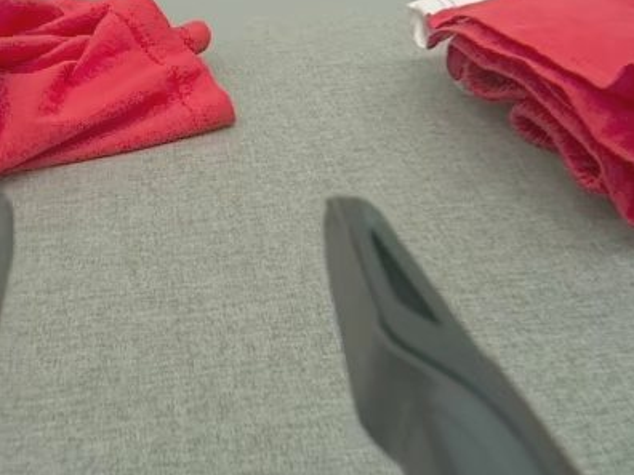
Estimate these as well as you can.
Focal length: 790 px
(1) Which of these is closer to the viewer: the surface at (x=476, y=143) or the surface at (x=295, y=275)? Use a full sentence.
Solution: In this photo, of the surface at (x=476, y=143) and the surface at (x=295, y=275), the one closer to the camera is the surface at (x=295, y=275).
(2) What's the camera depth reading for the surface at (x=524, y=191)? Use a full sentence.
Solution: From the lens, the surface at (x=524, y=191) is about 11.7 inches away.
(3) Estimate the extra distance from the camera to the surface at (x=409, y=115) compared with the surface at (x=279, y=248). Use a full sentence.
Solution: The surface at (x=409, y=115) is more remote from the camera than the surface at (x=279, y=248) by 2.7 inches.
